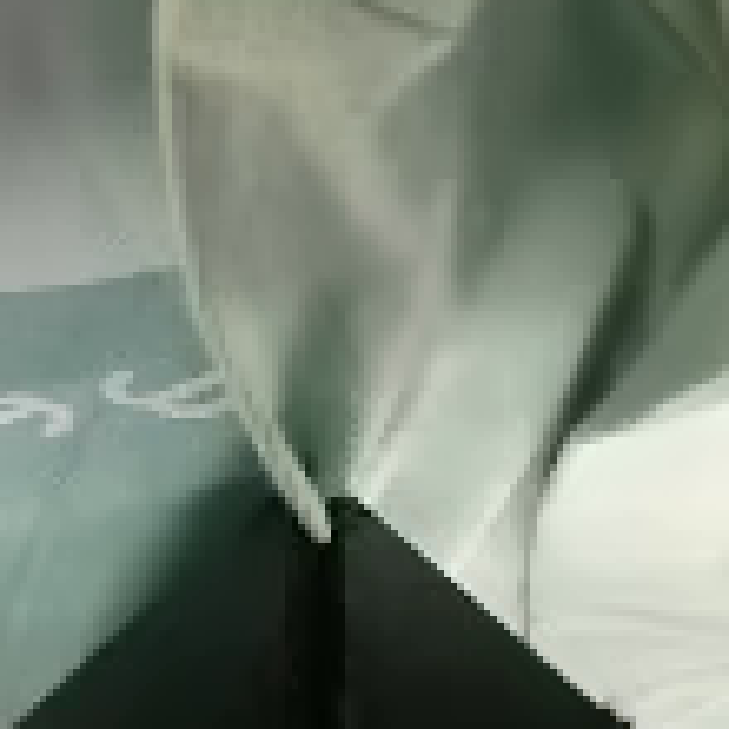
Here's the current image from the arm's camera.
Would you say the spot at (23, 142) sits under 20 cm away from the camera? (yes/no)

Yes.

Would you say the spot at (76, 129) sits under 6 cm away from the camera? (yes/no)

No.

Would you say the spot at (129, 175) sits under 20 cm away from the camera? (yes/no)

Yes.

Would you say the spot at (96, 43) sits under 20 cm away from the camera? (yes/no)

Yes.

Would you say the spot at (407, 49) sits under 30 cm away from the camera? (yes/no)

Yes.

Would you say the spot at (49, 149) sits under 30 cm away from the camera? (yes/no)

Yes.

